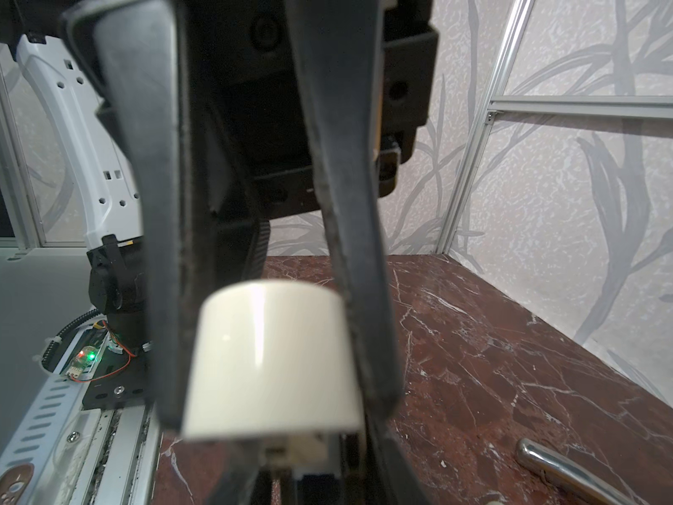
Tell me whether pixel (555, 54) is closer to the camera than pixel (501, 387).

No

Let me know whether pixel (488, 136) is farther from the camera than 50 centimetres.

Yes

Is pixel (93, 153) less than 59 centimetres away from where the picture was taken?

Yes

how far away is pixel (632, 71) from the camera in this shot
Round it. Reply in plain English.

The distance between the lens and pixel (632, 71) is 55 centimetres.

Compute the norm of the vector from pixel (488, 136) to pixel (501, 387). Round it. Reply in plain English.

Pixel (501, 387) lies at a distance from pixel (488, 136) of about 62 centimetres.

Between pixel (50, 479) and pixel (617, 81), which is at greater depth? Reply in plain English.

Comparing pixel (617, 81) and pixel (50, 479), the more distant object is pixel (617, 81).

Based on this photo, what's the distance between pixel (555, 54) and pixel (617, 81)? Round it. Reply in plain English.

The distance separating pixel (555, 54) and pixel (617, 81) is roughly 15 centimetres.

